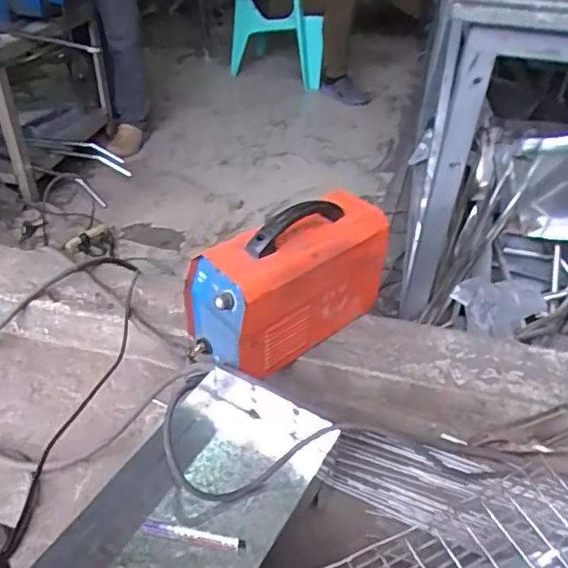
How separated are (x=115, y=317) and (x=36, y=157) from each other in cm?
117.2

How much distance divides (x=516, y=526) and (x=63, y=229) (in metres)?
1.572

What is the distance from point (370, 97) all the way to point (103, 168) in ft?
4.692

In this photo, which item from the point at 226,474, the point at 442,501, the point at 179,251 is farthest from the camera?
the point at 179,251

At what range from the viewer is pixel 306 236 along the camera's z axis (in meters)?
0.858

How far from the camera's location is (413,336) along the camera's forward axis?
0.978 meters

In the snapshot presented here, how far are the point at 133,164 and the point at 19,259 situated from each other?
107.4 centimetres

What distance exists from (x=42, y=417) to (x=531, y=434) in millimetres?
822

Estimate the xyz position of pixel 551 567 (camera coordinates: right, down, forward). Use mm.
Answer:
(315, 334, 647)

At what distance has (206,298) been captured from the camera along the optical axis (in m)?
0.838

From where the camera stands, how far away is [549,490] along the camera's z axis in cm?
87.4

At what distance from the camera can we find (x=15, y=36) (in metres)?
1.567

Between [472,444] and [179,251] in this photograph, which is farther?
[179,251]

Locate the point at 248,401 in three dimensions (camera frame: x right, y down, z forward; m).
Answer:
(-0.054, 0.181, 0.846)

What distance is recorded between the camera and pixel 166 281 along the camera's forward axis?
3.533 feet

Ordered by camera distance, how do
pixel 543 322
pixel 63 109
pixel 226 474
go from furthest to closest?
pixel 63 109 → pixel 543 322 → pixel 226 474

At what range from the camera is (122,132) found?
2334mm

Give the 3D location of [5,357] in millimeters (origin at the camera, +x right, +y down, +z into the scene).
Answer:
(-533, 140, 1050)

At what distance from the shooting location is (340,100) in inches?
109.70

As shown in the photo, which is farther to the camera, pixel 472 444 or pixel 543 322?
pixel 543 322

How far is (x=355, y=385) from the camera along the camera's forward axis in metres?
0.951

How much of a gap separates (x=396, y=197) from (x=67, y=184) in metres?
1.207

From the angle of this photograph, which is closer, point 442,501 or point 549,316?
point 442,501
